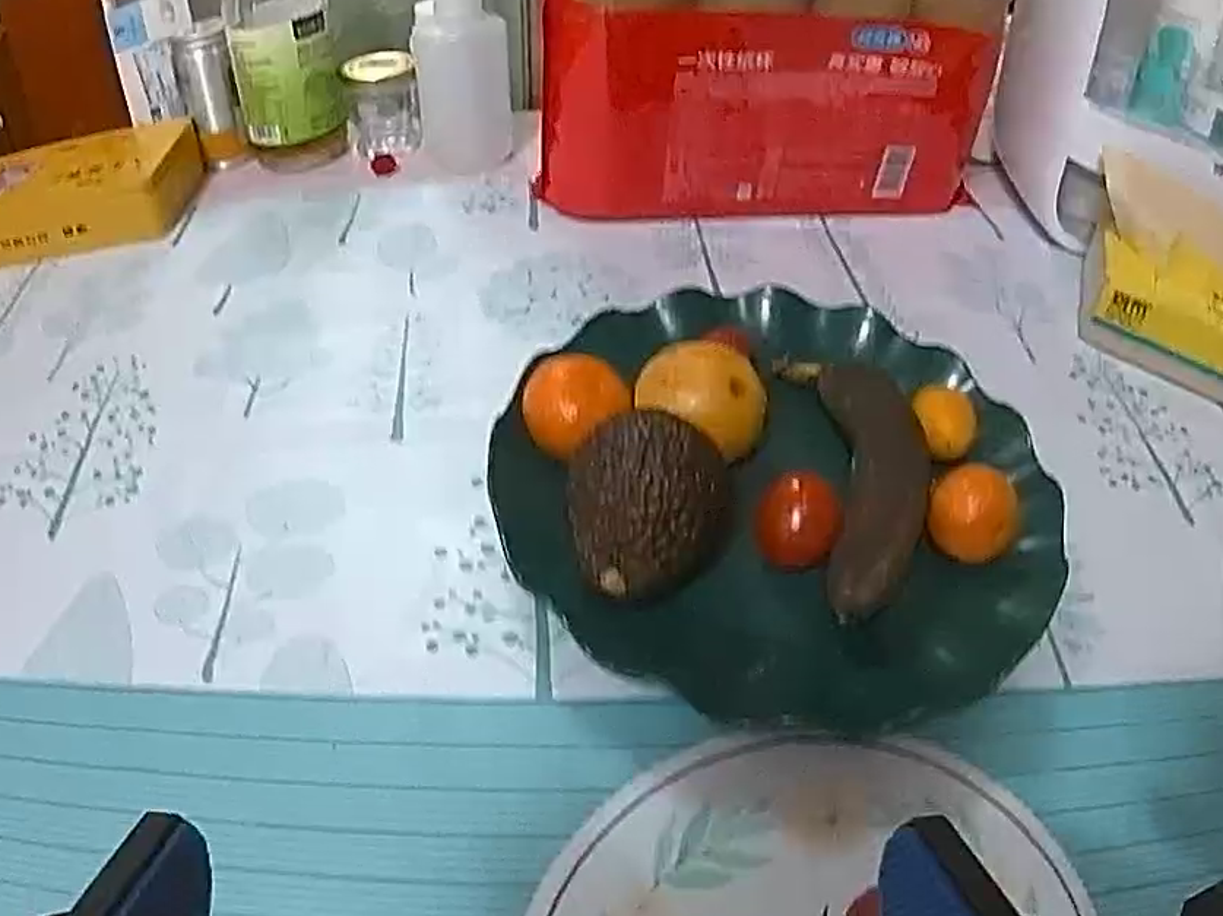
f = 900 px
[request] Moving your eyes downward from the top of the picture, which do you hit first: the dark rough-skinned round fruit seen at [649, 485] or the yellow tissue pack seen at [1176, 301]?
[reply] The yellow tissue pack.
[request] Tapping the dark rough-skinned round fruit seen at [649, 485] on its right side as the camera sees it: will that move the dark rough-skinned round fruit seen at [649, 485] away from the yellow tissue pack seen at [1176, 301]?
[reply] Yes.
[request] After a 90-degree counterclockwise rotation of the image, is the dark rough-skinned round fruit seen at [649, 485] positioned above or below the yellow tissue pack seen at [1176, 301]?
[reply] Below.
[request] If objects in the photo were listed from top to bottom, which of the dark rough-skinned round fruit seen at [649, 485] or the yellow tissue pack seen at [1176, 301] would come later?
[reply] The dark rough-skinned round fruit.
